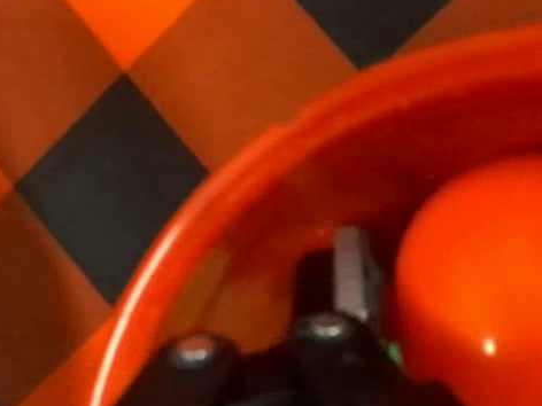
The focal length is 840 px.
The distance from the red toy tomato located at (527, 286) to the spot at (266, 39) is 0.083 meters.
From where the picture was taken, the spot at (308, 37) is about 0.180 meters away.
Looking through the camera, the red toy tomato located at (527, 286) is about 0.130 meters away.
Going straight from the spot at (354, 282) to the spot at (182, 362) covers 0.037 meters.
